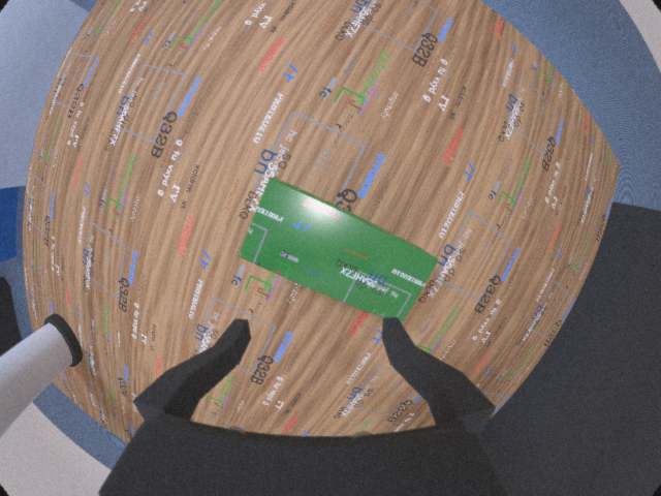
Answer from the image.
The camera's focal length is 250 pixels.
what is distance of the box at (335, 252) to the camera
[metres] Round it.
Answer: Approximately 0.16 metres.
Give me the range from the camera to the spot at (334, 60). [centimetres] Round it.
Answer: Approximately 17 centimetres.
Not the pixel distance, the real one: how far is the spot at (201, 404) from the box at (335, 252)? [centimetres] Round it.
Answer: Approximately 27 centimetres.
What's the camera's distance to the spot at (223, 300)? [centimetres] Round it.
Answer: Approximately 22 centimetres.
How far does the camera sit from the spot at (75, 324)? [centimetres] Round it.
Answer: Approximately 22 centimetres.
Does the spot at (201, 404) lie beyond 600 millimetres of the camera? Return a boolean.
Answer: False
